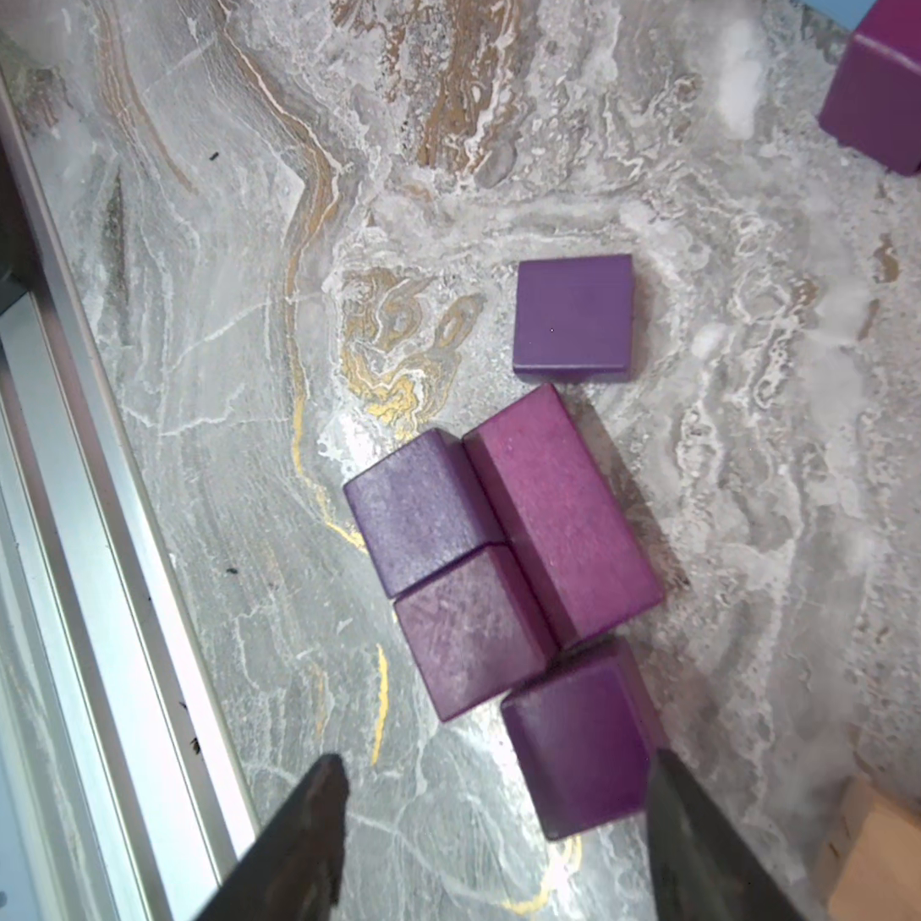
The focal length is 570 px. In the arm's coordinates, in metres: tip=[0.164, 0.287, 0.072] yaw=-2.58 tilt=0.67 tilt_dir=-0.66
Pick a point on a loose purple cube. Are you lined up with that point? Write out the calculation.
Loose purple cube: pixel (573, 316)
Where the gripper would land if lowered straight down: (530, 730)
Offset right in the picture ≈ 0.010 m
Offset up in the picture ≈ 0.094 m
Picture right, in the arm's axes = (cos(yaw), sin(yaw)) = (cos(-2.58), sin(-2.58)) = (-0.846, -0.533)
Picture up, in the arm's axes = (-sin(yaw), cos(yaw)) = (0.533, -0.846)
Move = offset right × picture right + offset up × picture up = 0.010 × (-0.846, -0.533) + 0.094 × (0.533, -0.846) = (0.042, -0.085) m
Goal = tip + move = (0.164, 0.287) + (0.042, -0.085) = (0.206, 0.202) m
Length of the move = √(0.042² + (-0.085)²) = 0.095 m
Lined up (within 0.02 m)? 0.095 ≥ 0.02, so no
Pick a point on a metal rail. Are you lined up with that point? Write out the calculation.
Metal rail: pixel (25, 578)
Where the gripper would land if lowered straight down: (530, 730)
Offset right in the picture ≈ -0.200 m
Offset up in the picture ≈ 0.028 m
Picture right, in the arm's axes = (cos(yaw), sin(yaw)) = (cos(-2.58), sin(-2.58)) = (-0.846, -0.533)
Picture up, in the arm's axes = (-sin(yaw), cos(yaw)) = (0.533, -0.846)
Move = offset right × picture right + offset up × picture up = -0.200 × (-0.846, -0.533) + 0.028 × (0.533, -0.846) = (0.184, 0.083) m
Goal = tip + move = (0.164, 0.287) + (0.184, 0.083) = (0.348, 0.370) m
Length of the move = √(0.184² + 0.083²) = 0.202 m
Lined up (within 0.02 m)? 0.202 ≥ 0.02, so no
